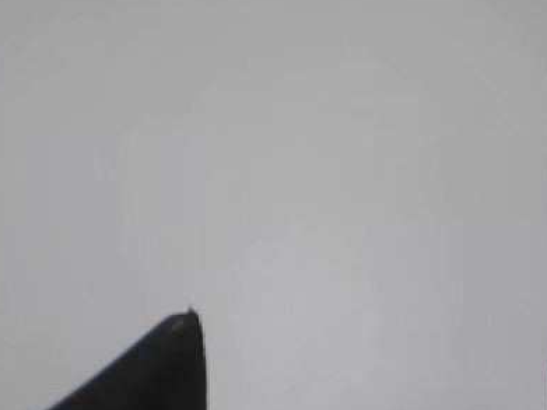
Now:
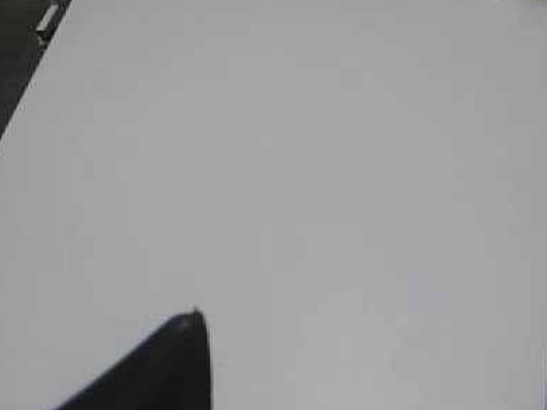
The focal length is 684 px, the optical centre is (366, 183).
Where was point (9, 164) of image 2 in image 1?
out of view
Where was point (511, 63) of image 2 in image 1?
[373, 48]
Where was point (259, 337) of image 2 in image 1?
out of view
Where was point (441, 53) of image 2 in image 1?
[296, 40]
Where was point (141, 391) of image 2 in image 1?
on the gripper
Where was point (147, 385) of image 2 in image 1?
on the gripper
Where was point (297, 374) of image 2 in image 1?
out of view
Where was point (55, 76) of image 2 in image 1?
out of view
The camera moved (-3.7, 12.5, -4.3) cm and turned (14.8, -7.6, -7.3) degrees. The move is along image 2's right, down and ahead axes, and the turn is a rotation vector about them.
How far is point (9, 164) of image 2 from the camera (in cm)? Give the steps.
Match in image 1: out of view, so can't triangulate
Depth by eye ≈ 49.4 cm
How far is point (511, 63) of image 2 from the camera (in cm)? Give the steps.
Match in image 1: (373, 48)
Lens distortion: small
Corrected for the turn = (373, 48) rotated by (-14.8, 7.6, 7.3) degrees = (470, 234)
Disparity in y = 234 − 63 = 171 px
Pixels from centre = 234 − 183 = 51 px
Depth = (focal length × move down − pixels from centre × move ahead) ÷ disparity = (684 × 12.5 − 51 × (-4.3)) ÷ 171 = (8550 − (-219.3)) ÷ 171 = 8769.3 ÷ 171 = 51.3 cm
